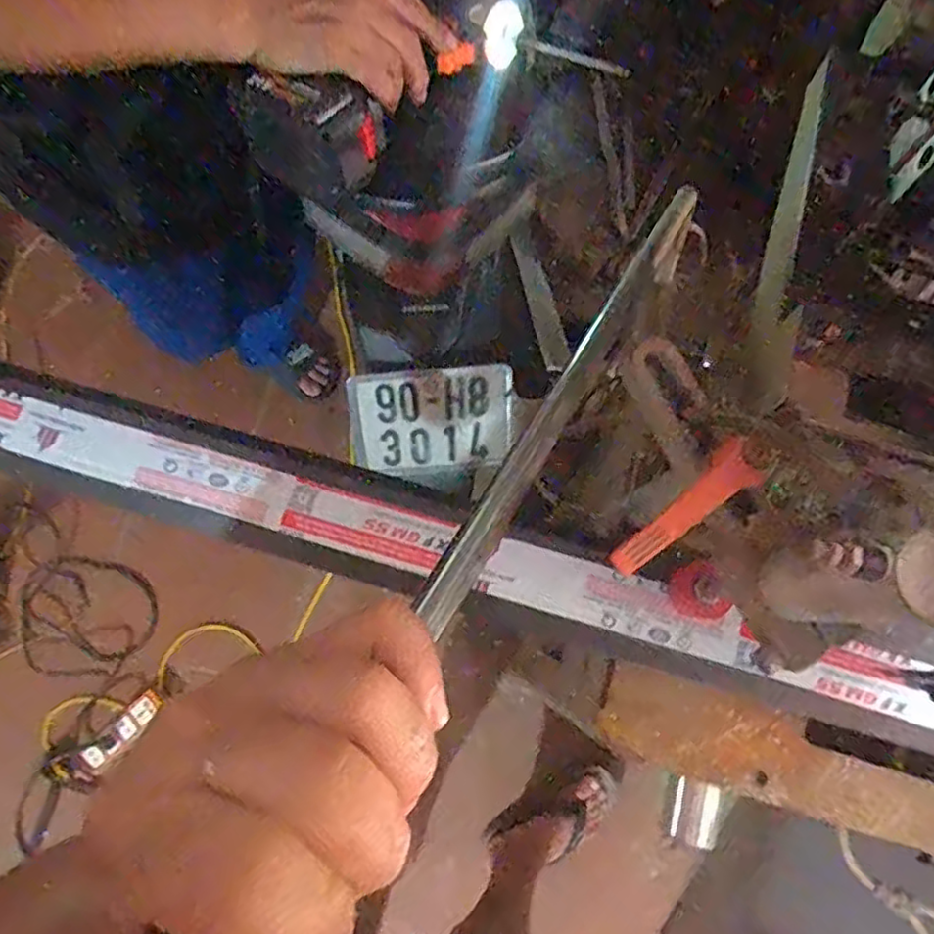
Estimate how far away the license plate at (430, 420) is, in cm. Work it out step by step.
Edges: (351, 429), (513, 413)
True size ≈ 20.3 cm
Apparent size = sqrt((513 - 351)^2 + (429 - 413)^2) = 163 px
Focal length ≈ 660 px
Depth = focal length * true size / apparent size = 660 * 20.3 / 163 = 82.2 cm
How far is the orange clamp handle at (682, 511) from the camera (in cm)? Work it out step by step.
Edges: (616, 572), (747, 442)
True size ≈ 8.7 cm
Apparent size = sqrt((747 - 616)^2 + (572 - 442)^2) = 185 px
Depth = focal length * true size / apparent size = 660 * 8.7 / 185 = 31.0 cm
